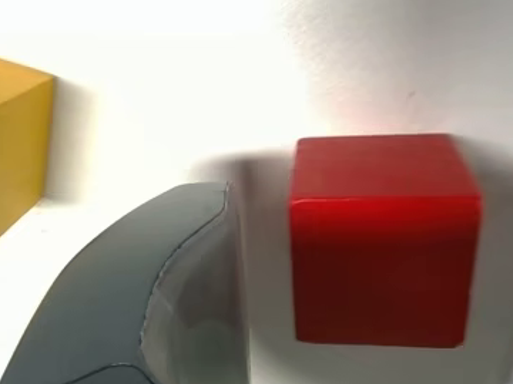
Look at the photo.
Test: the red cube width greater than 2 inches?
no

